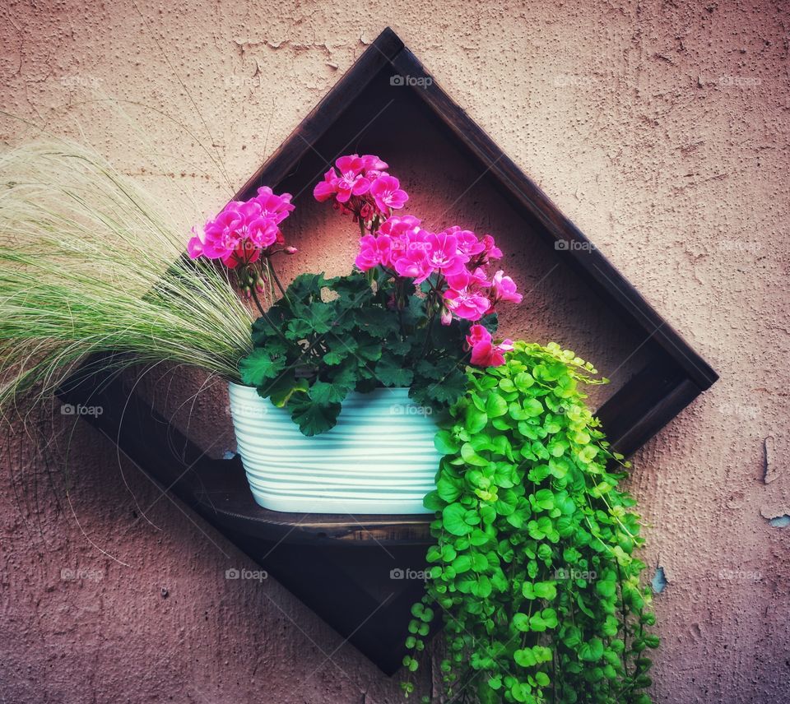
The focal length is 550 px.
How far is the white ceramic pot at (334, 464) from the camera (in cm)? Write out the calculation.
Endpoints: (236, 447), (439, 453)
Physical size: about 31.7 cm
Apparent size = sqrt((439 - 236)^2 + (453 - 447)^2) = 203 px
Distance = focal length * physical size / apparent size = 550 * 31.7 / 203 = 85.9 cm
